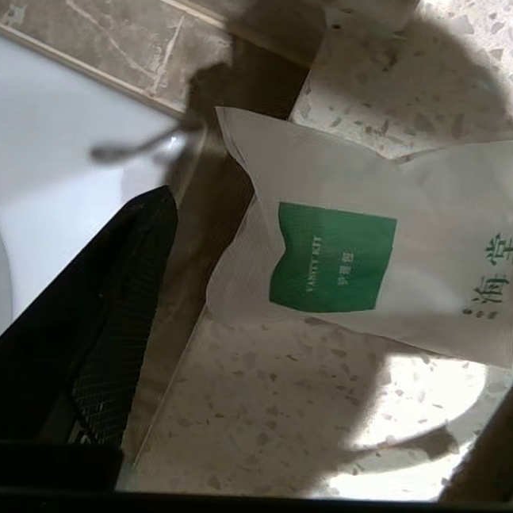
1. Before the grasp: does the green label at (x=307, y=290) fit within a 2 cm grip aperture? (Y/N)
N
